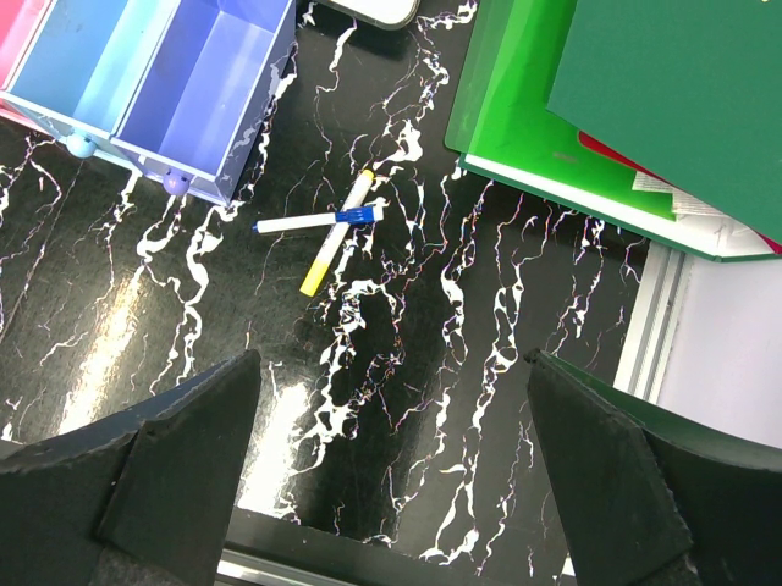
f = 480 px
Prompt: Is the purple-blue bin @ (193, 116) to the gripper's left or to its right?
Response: From what I can see, left.

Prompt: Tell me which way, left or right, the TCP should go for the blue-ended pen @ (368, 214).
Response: Left, judging by the image.

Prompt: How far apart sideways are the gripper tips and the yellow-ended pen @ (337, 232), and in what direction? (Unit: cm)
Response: I'd say 4.8 centimeters to the left.

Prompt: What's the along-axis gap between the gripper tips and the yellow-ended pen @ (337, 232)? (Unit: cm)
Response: Approximately 23.3 centimeters.

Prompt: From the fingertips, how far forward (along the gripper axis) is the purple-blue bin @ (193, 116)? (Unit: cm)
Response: The purple-blue bin @ (193, 116) is 30.4 centimeters ahead.

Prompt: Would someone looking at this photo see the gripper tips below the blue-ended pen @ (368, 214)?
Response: Yep.

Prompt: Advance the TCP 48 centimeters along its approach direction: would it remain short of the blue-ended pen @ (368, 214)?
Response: Nope.

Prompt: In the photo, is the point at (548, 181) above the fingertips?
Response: Yep.

